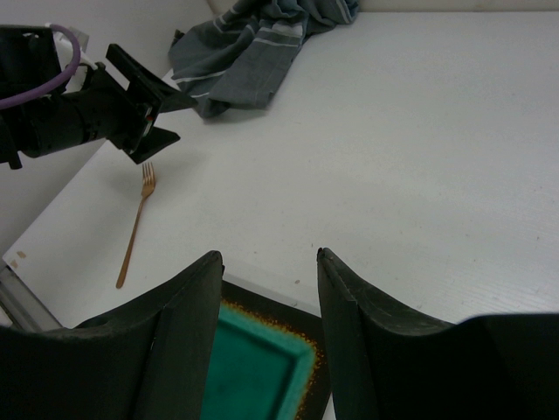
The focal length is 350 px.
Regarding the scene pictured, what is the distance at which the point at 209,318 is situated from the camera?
4.74 inches

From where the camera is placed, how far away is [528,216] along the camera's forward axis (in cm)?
32.3

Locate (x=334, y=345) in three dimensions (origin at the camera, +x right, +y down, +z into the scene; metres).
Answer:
(0.016, 0.040, 0.104)

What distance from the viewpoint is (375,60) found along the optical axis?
0.54m

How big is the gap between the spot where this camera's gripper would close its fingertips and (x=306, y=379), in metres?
0.22

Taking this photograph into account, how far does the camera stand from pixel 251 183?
0.48m

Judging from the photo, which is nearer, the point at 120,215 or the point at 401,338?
the point at 401,338

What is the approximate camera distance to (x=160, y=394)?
74 millimetres

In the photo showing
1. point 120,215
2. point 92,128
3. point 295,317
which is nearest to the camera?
point 295,317

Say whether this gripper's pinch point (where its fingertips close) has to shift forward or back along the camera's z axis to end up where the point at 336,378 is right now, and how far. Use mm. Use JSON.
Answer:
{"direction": "back", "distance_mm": 46}

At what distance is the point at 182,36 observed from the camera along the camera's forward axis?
736 millimetres

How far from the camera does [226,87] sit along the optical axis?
567mm

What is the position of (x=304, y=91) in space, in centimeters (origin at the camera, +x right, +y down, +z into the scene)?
(3.7, -19.4, 55.4)

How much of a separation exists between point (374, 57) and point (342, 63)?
0.165 feet

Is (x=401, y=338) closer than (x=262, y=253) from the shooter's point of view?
Yes

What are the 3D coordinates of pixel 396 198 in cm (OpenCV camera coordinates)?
(13.0, -1.6, 39.1)

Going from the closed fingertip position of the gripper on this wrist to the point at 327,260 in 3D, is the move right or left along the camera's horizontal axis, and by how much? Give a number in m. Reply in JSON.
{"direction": "right", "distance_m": 0.022}

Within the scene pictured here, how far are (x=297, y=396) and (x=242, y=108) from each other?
0.45 m

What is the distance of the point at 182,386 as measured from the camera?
0.09 metres

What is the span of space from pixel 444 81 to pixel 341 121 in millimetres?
144

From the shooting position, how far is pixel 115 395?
5.9cm

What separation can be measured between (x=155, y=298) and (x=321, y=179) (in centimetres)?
36.8

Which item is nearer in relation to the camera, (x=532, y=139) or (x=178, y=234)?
(x=532, y=139)

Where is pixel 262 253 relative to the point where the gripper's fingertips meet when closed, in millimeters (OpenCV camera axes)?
(-18, 30, 274)

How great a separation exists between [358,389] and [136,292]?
450 millimetres

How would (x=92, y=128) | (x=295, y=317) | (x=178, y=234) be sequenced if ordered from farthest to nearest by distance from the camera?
(x=178, y=234) → (x=92, y=128) → (x=295, y=317)

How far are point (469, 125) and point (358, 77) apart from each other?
0.634 ft
